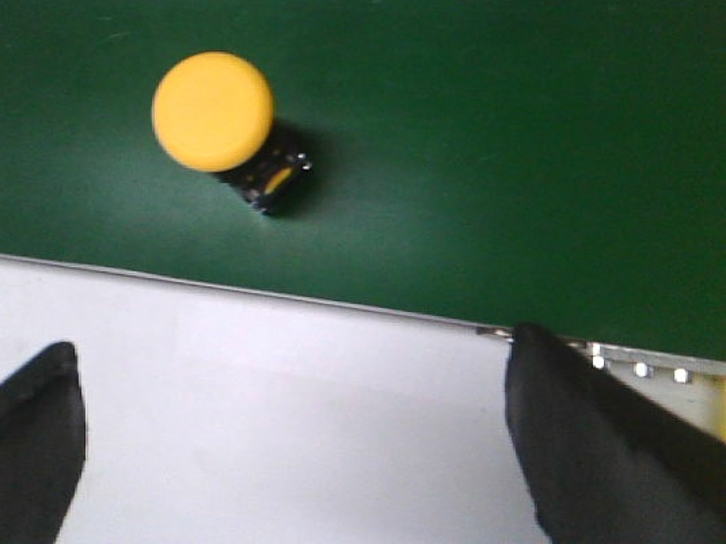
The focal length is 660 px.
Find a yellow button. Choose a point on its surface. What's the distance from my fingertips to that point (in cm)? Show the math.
Where the fingertips would meet: pixel (300, 384), depth ≈ 11.7 cm
Yellow button: pixel (212, 102), depth ≈ 19.6 cm
Ahead = object depth − fingertip depth = 19.6 − 11.7 = 7.9 cm
Right of the fingertips ≈ -2.5 cm
Down from the fingertips ≈ -6.2 cm
Total distance = √(ahead² + right² + down²) = √(7.9² + (-2.5)² + (-6.2)²) = 10.3 cm
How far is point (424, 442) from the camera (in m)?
0.304
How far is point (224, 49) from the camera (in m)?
0.279
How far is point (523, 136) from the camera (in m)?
0.252
